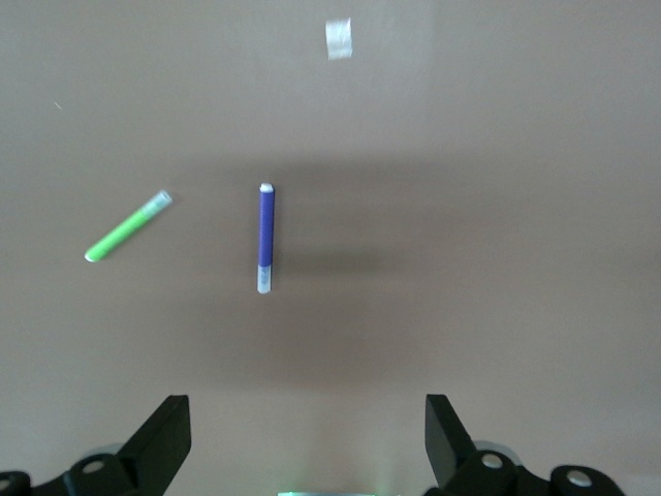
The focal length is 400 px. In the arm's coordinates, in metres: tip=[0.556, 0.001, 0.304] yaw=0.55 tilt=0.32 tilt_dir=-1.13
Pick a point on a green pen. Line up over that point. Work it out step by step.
Green pen: pixel (161, 200)
Going straight down, the gripper lands at: (333, 197)
Gap right in the picture ≈ -0.195 m
Gap up in the picture ≈ -0.001 m
Picture right, in the arm's axes = (cos(yaw), sin(yaw)) = (cos(0.55), sin(0.55)) = (0.853, 0.523)
Picture up, in the arm's axes = (-sin(yaw), cos(yaw)) = (-0.523, 0.853)
Move = gap right · picture right + gap up · picture up = -0.195 · (0.853, 0.523) + (-0.001) · (-0.523, 0.853) = (-0.166, -0.103) m
New position = tip + move = (0.556, 0.001) + (-0.166, -0.103) = (0.390, -0.102) m
Length of the move = √((-0.166)² + (-0.103)²) = 0.195 m
Lined up to begin with (within 0.02 m)? 0.195 ≥ 0.02, so no
